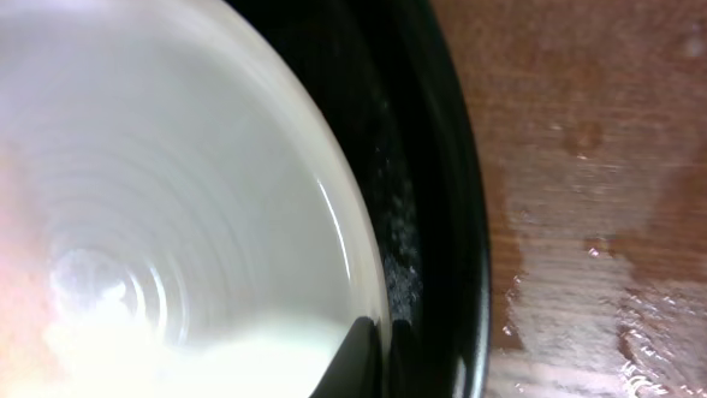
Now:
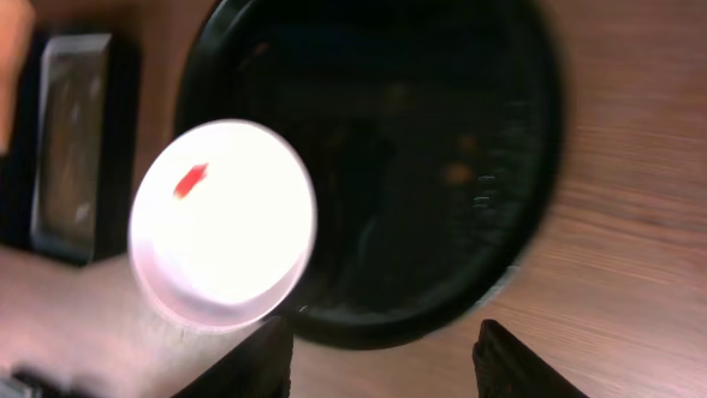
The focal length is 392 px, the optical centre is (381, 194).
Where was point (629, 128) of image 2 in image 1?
[604, 231]
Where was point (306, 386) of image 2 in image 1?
out of view
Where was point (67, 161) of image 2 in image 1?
out of view
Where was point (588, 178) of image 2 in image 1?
[526, 345]
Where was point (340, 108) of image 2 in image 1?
out of view
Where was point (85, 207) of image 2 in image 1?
out of view
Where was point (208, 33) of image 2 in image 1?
out of view
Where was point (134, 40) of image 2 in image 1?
out of view
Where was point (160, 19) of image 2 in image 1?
out of view
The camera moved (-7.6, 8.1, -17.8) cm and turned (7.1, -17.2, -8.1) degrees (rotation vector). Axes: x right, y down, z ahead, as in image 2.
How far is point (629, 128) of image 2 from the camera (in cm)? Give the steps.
In image 1: (604, 231)
Lens distortion: small
With the camera's turn undone = (604, 231) rotated by (-7.1, 17.2, 8.1) degrees = (795, 349)
Disparity in y = 349 - 128 = 221 px
Pixels from centre = 349 - 194 = 155 px
Depth = (focal length * move down - pixels from centre * move ahead) / disparity = (392 * 8.1 - 155 * (-17.8)) / 221 = (3175.2 - (-2759)) / 221 = 5934.2 / 221 = 26.9 cm
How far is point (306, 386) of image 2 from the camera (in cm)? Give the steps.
In image 1: out of view, so can't triangulate
Depth by eye ≈ 35.6 cm
